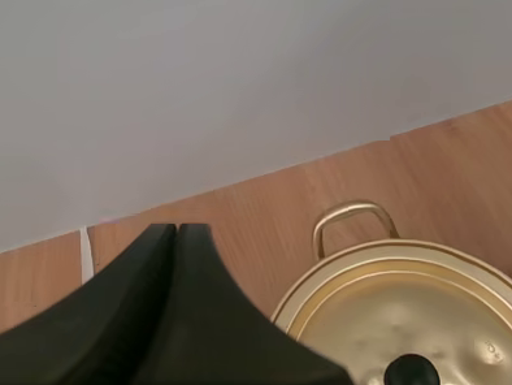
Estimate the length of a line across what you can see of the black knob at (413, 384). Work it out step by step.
True span ~ 2.7 cm
Opposite edges: (385, 384), (439, 384)
Span in pixels = 439 - 385 = 54 px
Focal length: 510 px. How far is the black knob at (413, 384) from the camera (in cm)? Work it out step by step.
Depth = focal length * true span / span in pixels = 510 * 2.7 / 54 = 25.5 cm
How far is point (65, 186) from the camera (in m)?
0.410
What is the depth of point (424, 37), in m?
0.364
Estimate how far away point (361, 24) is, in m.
0.342
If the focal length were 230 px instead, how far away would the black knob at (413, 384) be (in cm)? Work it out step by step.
Depth = focal length * true span / span in pixels = 230 * 2.7 / 54 = 11.5 cm
